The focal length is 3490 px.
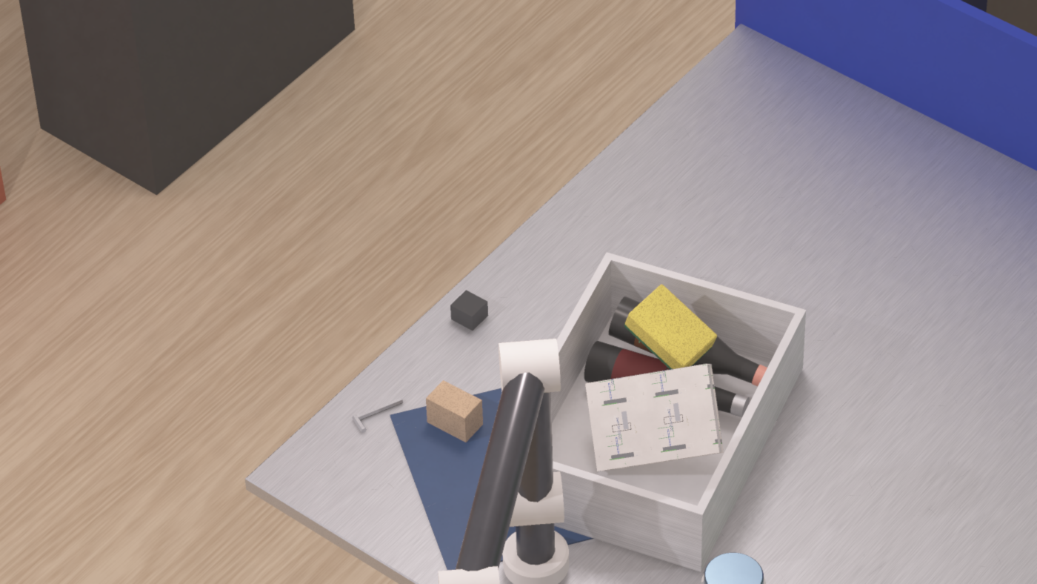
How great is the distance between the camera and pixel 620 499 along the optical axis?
15.260 feet

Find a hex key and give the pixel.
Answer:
[374,411]

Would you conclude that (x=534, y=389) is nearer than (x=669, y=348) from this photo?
Yes

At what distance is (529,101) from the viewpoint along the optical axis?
6210 millimetres

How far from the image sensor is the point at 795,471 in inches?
189.45

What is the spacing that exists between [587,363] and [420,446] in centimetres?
26.2

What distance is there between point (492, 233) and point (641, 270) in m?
1.090

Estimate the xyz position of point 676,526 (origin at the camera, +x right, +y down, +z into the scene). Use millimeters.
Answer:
(211, 312, 4643)

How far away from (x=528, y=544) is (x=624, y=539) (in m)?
0.152

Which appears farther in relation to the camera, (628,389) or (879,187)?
(879,187)

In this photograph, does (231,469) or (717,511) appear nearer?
(717,511)

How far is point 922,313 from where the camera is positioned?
5.013 meters

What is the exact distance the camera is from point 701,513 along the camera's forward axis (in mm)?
4605

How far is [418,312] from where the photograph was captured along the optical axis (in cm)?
586.1

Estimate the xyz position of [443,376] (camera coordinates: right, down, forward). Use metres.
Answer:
(-0.107, 0.120, 4.948)

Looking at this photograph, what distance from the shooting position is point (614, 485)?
4642 millimetres

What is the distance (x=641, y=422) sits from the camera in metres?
4.776

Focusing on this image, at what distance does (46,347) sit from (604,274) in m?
1.291

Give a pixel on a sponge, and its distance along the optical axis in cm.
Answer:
(669,329), 481.7 cm
